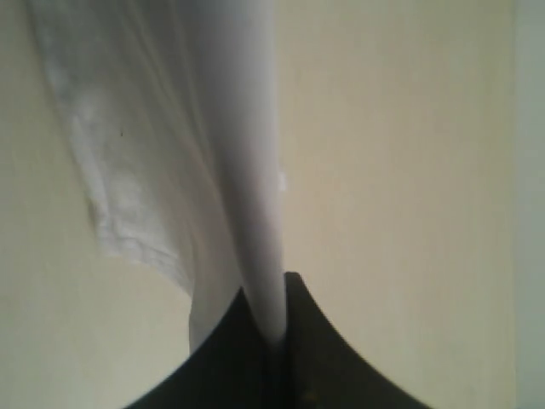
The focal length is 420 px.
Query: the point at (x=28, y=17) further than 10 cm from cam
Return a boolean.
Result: true
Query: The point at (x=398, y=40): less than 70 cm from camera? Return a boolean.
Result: true
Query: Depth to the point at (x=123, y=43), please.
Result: 24.9 cm
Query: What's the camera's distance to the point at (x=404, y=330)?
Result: 41.9 cm
